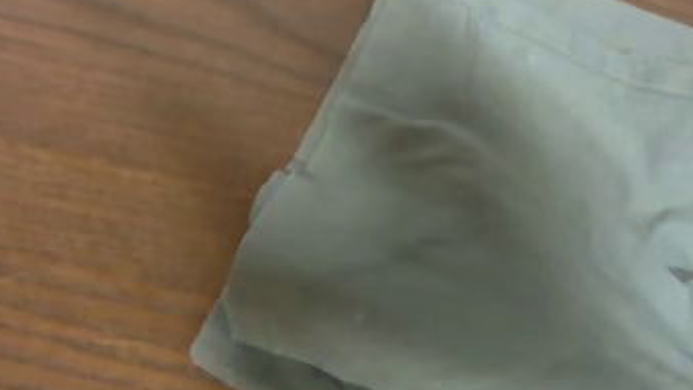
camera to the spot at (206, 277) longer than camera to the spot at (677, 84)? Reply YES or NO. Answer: NO
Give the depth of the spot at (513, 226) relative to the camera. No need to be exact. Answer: 29 cm
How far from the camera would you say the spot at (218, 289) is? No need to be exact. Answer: 27 cm
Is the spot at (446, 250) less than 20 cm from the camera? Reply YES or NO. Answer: NO
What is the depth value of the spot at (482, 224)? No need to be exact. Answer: 29 cm
